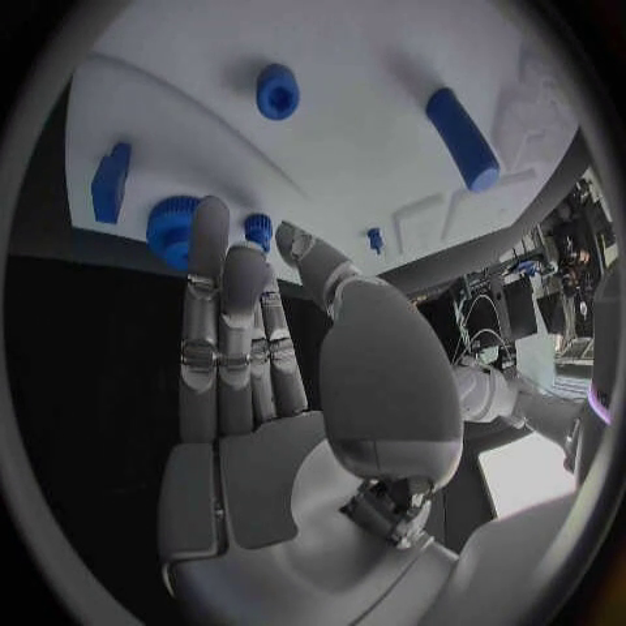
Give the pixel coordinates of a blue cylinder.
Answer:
(462, 137)

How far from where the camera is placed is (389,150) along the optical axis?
8.0 cm

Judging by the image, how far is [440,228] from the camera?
0.17 m

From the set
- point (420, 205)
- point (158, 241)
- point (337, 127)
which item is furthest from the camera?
point (420, 205)

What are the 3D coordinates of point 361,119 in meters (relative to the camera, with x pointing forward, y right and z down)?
(0.063, 0.026, -0.074)

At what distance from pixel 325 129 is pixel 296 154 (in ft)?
0.06

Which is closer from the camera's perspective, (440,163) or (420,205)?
(440,163)

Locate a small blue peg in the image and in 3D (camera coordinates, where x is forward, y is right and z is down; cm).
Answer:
(257,231), at (11.6, -3.6, -4.6)

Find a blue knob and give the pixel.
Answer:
[275, 89]

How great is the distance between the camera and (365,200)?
126 millimetres

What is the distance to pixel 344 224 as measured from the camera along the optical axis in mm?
154

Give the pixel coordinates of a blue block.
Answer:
(108, 180)

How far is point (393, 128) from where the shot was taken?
6.7 centimetres

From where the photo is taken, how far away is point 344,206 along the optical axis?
5.15 inches

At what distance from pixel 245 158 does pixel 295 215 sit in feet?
0.19

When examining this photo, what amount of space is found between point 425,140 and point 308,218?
9.8 centimetres

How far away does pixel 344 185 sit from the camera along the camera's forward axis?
104mm

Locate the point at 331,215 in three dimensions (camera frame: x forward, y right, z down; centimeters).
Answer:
(13.9, 2.0, -6.5)

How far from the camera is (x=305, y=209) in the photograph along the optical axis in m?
0.13

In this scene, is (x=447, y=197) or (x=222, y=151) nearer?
(x=222, y=151)

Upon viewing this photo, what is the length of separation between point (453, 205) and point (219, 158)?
0.20 m
